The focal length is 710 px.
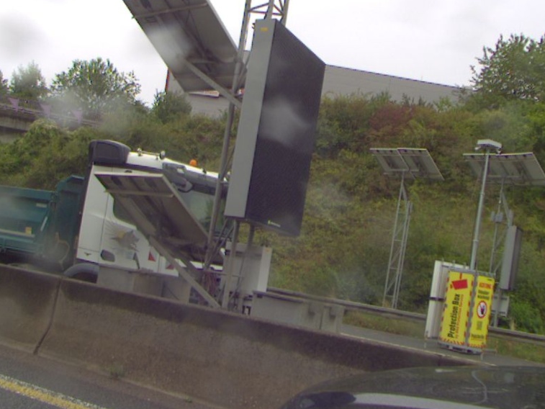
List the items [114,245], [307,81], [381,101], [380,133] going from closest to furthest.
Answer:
[307,81] → [114,245] → [380,133] → [381,101]

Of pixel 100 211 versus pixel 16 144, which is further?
pixel 16 144

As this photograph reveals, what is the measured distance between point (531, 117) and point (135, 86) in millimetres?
40972

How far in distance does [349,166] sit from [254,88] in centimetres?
3099

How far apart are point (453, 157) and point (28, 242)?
29.3 meters

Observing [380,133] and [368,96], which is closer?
[380,133]

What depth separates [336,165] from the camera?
40029 mm

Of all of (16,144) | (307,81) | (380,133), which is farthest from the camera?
(16,144)

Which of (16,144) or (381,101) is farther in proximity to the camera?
(16,144)

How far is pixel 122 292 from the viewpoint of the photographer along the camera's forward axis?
691 centimetres

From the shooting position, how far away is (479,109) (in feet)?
149

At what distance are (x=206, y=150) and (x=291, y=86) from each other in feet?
121

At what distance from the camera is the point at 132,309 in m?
6.87

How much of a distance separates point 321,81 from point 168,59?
2146 mm

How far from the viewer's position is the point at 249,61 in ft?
24.5

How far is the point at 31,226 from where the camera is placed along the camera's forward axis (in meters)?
12.1

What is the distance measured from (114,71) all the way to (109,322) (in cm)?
6203

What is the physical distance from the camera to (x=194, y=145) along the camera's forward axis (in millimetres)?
44430

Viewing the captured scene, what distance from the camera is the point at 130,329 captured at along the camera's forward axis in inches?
268

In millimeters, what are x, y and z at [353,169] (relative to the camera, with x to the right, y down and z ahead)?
(4242, -1775, 38031)

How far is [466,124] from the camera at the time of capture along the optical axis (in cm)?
3918

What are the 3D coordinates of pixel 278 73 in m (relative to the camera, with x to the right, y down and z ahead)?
(0.05, -1.33, 7.57)

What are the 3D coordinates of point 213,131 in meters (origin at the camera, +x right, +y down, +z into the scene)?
(-3.95, -4.58, 46.43)
